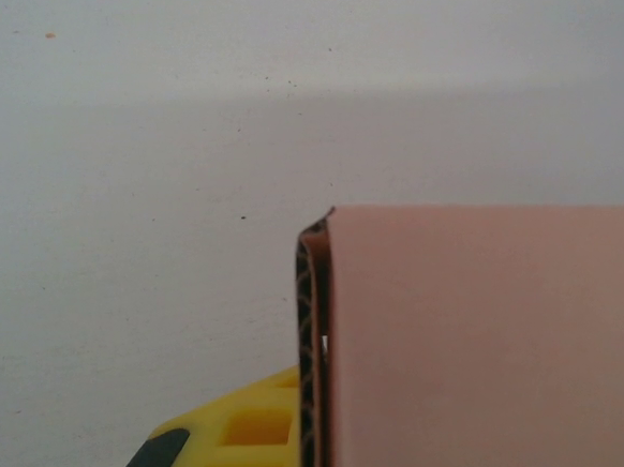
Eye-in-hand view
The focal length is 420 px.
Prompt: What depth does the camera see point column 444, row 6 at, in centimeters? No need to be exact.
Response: 22

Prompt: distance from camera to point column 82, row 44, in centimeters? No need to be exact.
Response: 17

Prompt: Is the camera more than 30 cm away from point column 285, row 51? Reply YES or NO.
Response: NO

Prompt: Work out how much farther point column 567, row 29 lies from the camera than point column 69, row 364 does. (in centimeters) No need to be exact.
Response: 9

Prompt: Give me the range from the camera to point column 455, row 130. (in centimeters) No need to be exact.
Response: 19

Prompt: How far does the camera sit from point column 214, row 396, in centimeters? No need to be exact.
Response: 14

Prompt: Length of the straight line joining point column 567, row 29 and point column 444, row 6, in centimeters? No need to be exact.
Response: 7

